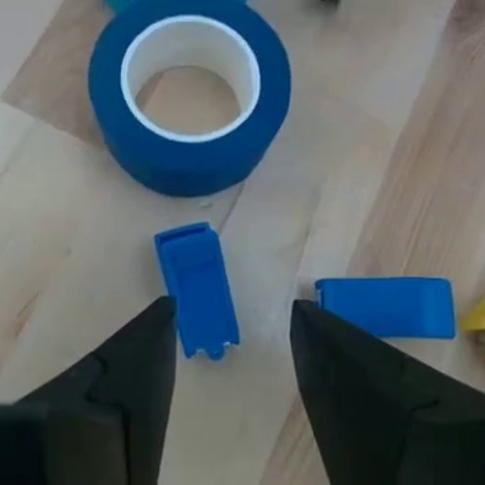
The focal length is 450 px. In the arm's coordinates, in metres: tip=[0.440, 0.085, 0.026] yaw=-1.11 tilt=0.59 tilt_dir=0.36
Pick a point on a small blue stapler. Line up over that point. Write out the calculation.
Small blue stapler: pixel (195, 289)
Going straight down, the gripper lands at: (224, 319)
Offset right in the picture ≈ -0.009 m
Offset up in the picture ≈ 0.008 m
Picture right, in the arm's axes = (cos(yaw), sin(yaw)) = (cos(-1.11), sin(-1.11)) = (0.445, -0.896)
Picture up, in the arm's axes = (-sin(yaw), cos(yaw)) = (0.896, 0.445)
Move = offset right * picture right + offset up * picture up = -0.009 * (0.445, -0.896) + 0.008 * (0.896, 0.445) = (0.003, 0.012) m
Goal = tip + move = (0.440, 0.085) + (0.003, 0.012) = (0.443, 0.097) m
Distance to move = sqrt(0.003^2 + 0.012^2) = 0.012 m
Lined up before moving (within 0.02 m)? 0.012 < 0.02, so yes
